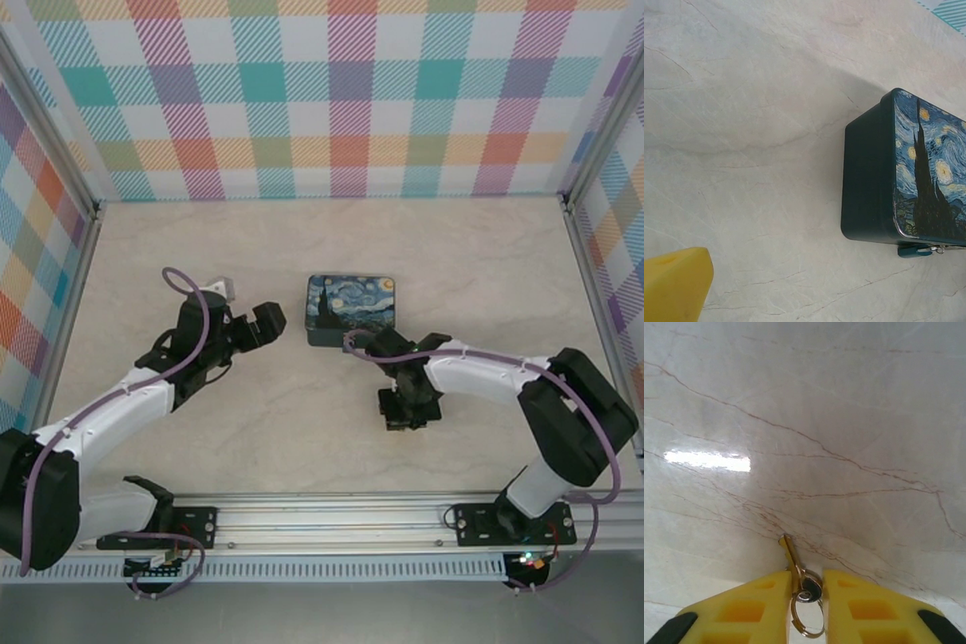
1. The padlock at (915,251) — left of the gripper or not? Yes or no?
no
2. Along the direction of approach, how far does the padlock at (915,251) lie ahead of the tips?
4.9 in
